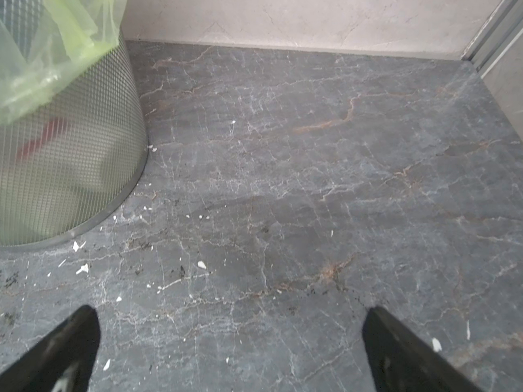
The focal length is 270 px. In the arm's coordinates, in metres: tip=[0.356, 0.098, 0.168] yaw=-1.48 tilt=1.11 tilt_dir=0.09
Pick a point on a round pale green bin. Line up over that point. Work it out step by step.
Round pale green bin: at (30, 180)
Where the gripper would land: (228, 353)
Gap right in the picture ~ -0.147 m
Gap up in the picture ~ 0.096 m
Picture right, in the arm's axes = (cos(yaw), sin(yaw)) = (cos(-1.48), sin(-1.48)) = (0.091, -0.996)
Picture up, in the arm's axes = (-sin(yaw), cos(yaw)) = (0.996, 0.091)
Move = gap right * picture right + gap up * picture up = -0.147 * (0.091, -0.996) + 0.096 * (0.996, 0.091) = (0.082, 0.155) m
Goal = tip + move = (0.356, 0.098) + (0.082, 0.155) = (0.438, 0.253) m
Distance to move = sqrt(0.082**2 + 0.155**2) = 0.175 m
Already lined up (within 0.02 m)? 0.175 >= 0.02, so no
